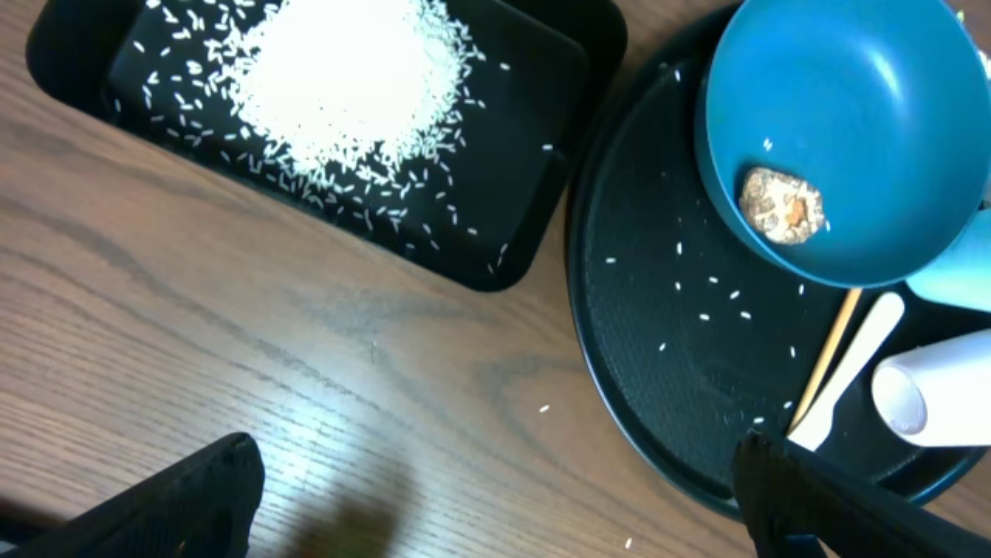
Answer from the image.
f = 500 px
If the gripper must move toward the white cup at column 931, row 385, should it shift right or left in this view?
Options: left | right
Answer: right
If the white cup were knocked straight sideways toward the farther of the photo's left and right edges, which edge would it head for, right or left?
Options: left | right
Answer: left
